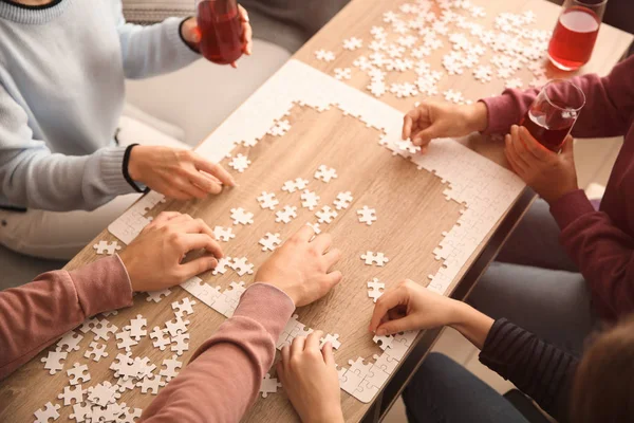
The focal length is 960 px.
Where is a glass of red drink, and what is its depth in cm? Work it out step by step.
Position in the image: (554, 113)
Endpoints: (539, 141), (570, 81)
Apparent size = √((570 - 539)² + (141 - 81)²) = 68 px
Physical size ≈ 9.0 cm
Distance = focal length × physical size / apparent size = 960 × 9.0 / 68 = 127.1 cm
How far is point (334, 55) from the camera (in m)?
1.425
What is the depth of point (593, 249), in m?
1.269
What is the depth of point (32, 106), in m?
1.350
